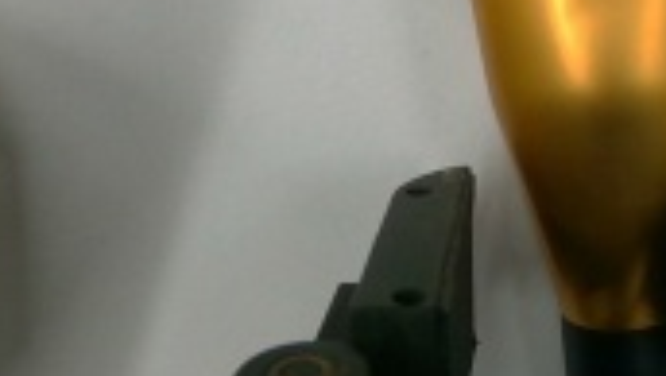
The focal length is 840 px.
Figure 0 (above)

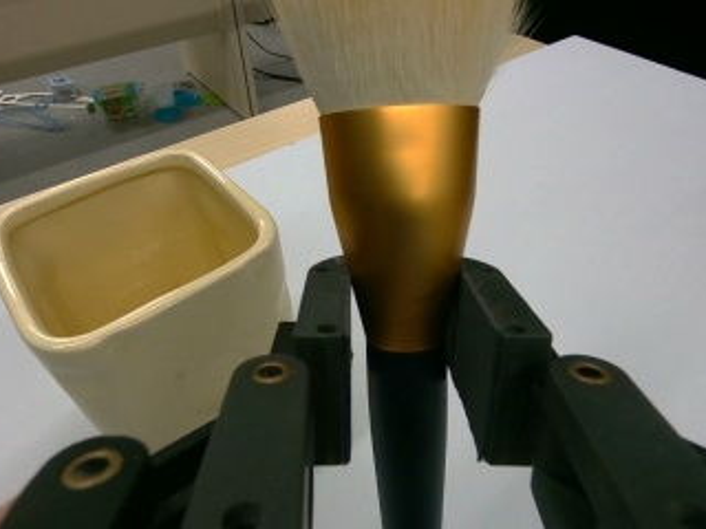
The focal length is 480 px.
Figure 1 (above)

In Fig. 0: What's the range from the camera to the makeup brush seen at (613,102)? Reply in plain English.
Looks like 80 millimeters.
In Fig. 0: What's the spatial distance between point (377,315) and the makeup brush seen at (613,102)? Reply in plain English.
It's about 32 millimeters.
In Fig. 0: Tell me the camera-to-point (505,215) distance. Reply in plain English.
117 millimeters, roughly.
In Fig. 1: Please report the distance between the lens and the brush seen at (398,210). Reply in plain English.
That's 74 millimeters.
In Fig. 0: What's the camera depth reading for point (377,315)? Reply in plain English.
Somewhere near 72 millimeters.
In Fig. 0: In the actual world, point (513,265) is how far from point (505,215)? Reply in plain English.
About 7 millimeters.
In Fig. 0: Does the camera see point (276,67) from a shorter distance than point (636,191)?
no
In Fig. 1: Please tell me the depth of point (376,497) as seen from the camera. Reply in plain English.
Roughly 207 millimeters from the viewpoint.
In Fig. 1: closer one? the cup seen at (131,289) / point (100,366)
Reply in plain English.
Point (100,366) is the nearer one.
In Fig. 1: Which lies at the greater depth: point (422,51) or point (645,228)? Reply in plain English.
Point (645,228) is deeper.
